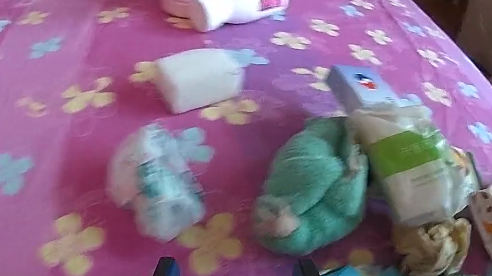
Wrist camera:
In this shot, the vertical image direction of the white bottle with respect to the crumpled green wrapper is up.
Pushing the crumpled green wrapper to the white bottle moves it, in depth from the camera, farther
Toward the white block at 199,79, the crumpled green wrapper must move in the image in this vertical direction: up.
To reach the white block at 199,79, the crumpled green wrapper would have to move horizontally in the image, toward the left.
